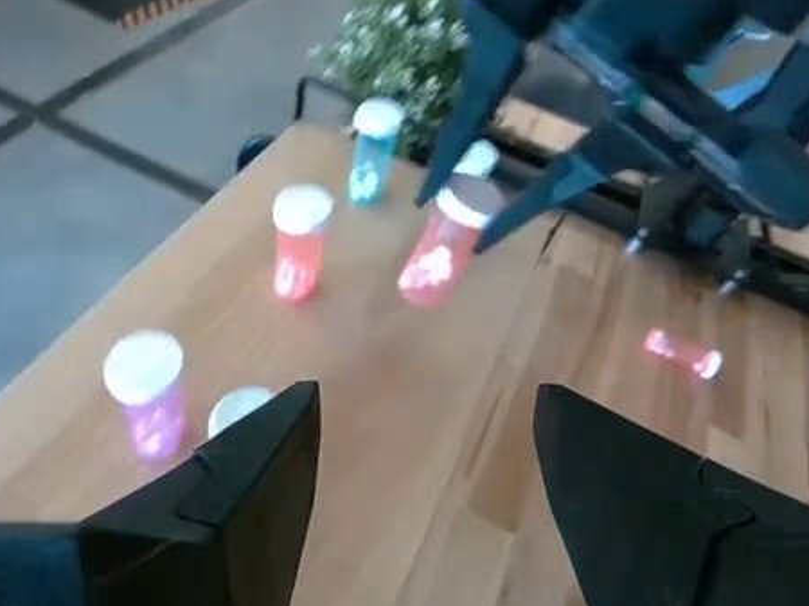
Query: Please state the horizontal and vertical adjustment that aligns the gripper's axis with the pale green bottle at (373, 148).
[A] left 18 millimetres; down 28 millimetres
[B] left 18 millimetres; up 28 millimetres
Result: [B]
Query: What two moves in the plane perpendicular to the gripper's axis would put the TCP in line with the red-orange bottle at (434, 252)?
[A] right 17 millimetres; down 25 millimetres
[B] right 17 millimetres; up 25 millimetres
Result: [A]
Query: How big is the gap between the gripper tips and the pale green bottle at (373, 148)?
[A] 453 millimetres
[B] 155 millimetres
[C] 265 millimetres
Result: [C]
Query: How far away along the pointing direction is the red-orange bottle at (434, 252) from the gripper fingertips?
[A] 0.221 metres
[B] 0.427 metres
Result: [A]
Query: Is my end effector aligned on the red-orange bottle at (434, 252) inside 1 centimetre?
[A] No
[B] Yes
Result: [A]
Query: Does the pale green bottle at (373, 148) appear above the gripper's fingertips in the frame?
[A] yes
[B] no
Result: [A]
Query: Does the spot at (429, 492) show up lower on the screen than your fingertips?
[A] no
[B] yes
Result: [B]
